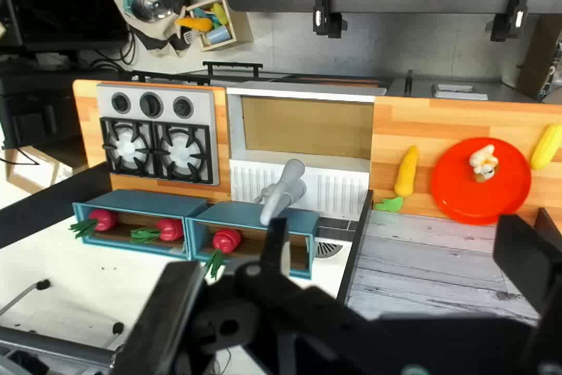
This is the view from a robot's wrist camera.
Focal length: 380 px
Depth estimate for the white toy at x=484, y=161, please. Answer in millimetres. 730 mm
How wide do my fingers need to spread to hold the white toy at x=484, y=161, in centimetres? 4.9 cm
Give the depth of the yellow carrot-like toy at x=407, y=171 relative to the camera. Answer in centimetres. 78.2 cm
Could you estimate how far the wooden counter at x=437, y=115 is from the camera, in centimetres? 74.8 cm
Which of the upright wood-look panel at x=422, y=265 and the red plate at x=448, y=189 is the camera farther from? the red plate
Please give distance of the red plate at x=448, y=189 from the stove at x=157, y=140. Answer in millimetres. 693 mm
